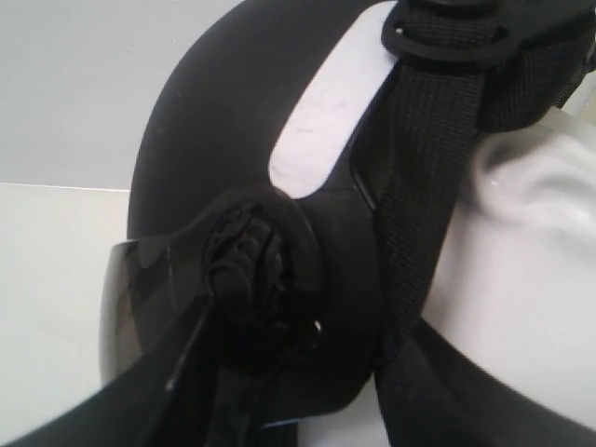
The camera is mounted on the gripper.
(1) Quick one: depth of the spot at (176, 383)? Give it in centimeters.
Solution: 7.7
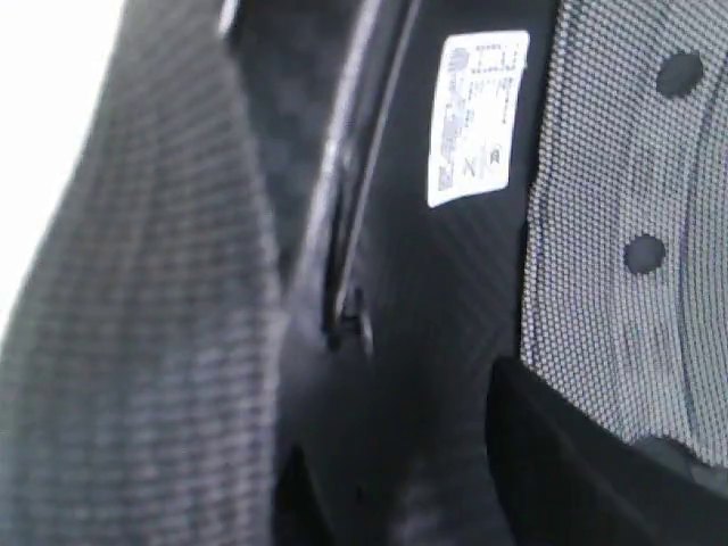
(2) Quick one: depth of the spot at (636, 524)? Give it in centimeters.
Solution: 6.3
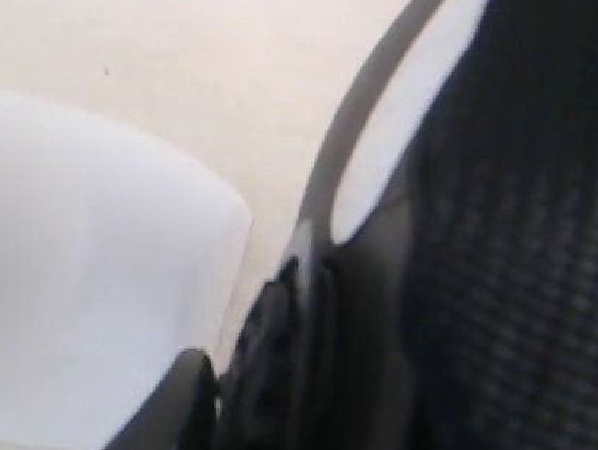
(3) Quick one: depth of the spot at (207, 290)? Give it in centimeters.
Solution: 30.9
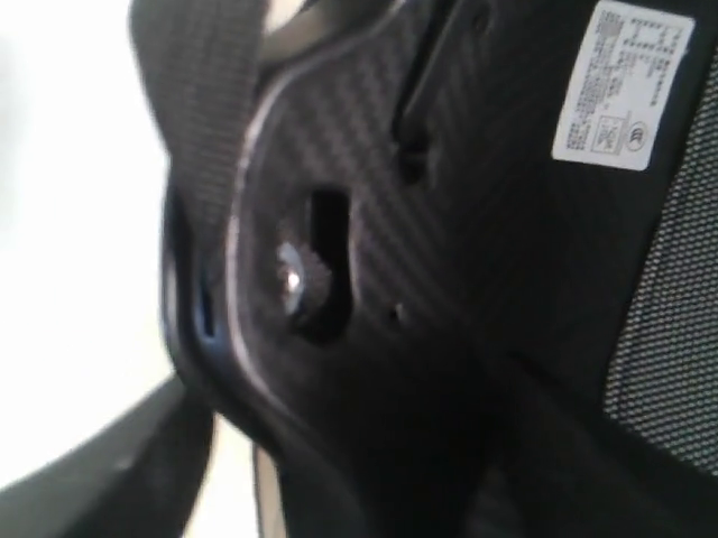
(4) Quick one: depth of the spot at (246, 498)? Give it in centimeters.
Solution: 23.7
